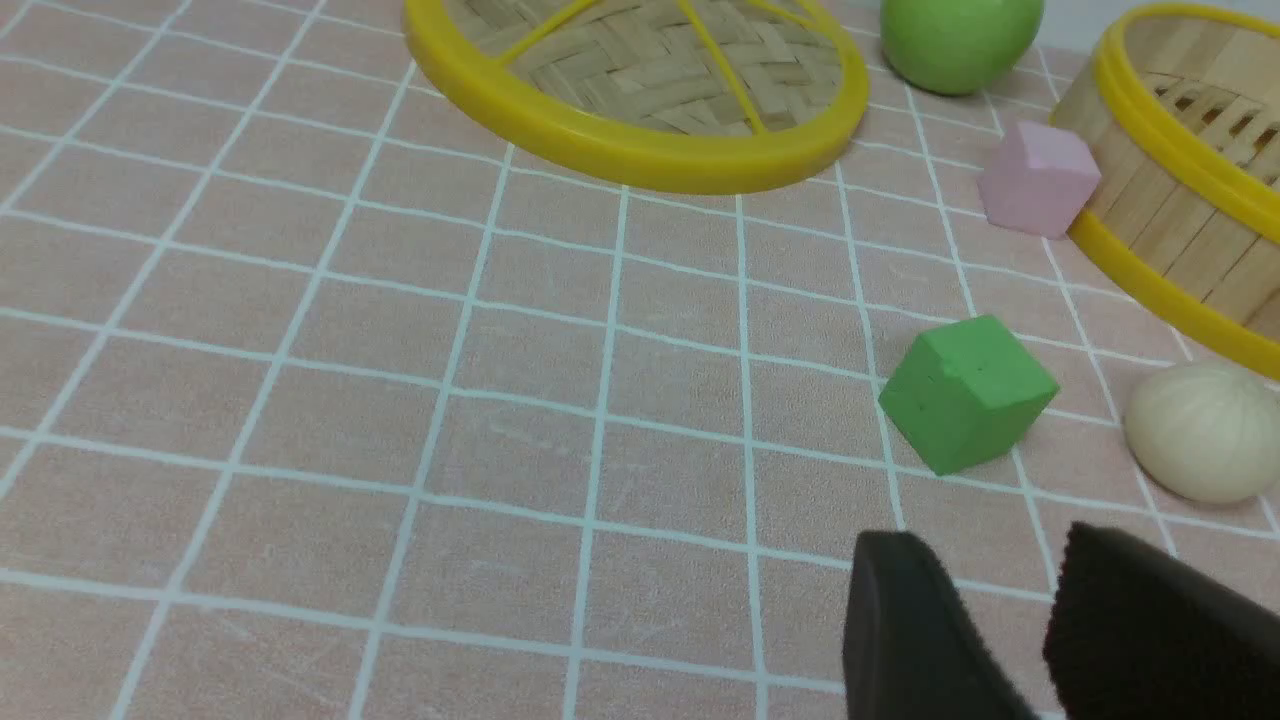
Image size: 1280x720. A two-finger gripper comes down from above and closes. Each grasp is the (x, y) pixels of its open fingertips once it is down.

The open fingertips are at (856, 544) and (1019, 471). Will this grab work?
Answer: No

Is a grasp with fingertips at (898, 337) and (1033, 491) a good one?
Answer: Yes

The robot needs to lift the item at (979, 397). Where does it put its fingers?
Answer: [[864, 330], [1059, 504]]

